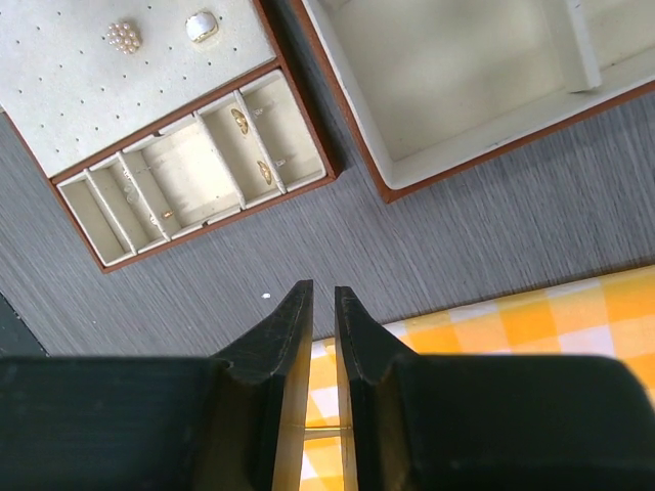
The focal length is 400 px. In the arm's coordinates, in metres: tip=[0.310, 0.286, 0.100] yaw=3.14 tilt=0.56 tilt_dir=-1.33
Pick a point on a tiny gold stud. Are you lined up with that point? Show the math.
Tiny gold stud: pixel (267, 174)
Spot straight below the gripper: (346, 229)
Gap right in the image ≈ -0.040 m
Gap up in the image ≈ 0.033 m
Image right, in the arm's axes = (cos(yaw), sin(yaw)) = (cos(3.14), sin(3.14)) = (-1.000, 0.002)
Image up, in the arm's axes = (-sin(yaw), cos(yaw)) = (-0.002, -1.000)
Move = gap right · image right + gap up · image up = -0.040 · (-1.000, 0.002) + 0.033 · (-0.002, -1.000) = (0.040, -0.033) m
Goal = tip + move = (0.310, 0.286) + (0.040, -0.033) = (0.350, 0.253) m
Length of the move = √(0.040² + (-0.033)²) = 0.052 m
Lined up (within 0.02 m)? 0.052 ≥ 0.02, so no
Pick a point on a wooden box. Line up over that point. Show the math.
Wooden box: pixel (160, 143)
Spot straight below the gripper: (346, 229)
Gap right in the image ≈ -0.106 m
Gap up in the image ≈ 0.046 m
Image right, in the arm's axes = (cos(yaw), sin(yaw)) = (cos(3.14), sin(3.14)) = (-1.000, 0.002)
Image up, in the arm's axes = (-sin(yaw), cos(yaw)) = (-0.002, -1.000)
Move = gap right · image right + gap up · image up = -0.106 · (-1.000, 0.002) + 0.046 · (-0.002, -1.000) = (0.106, -0.046) m
Goal = tip + move = (0.310, 0.286) + (0.106, -0.046) = (0.416, 0.240) m
Length of the move = √(0.106² + (-0.046)²) = 0.116 m
Lined up before the move (within 0.02 m)? 0.116 ≥ 0.02, so no
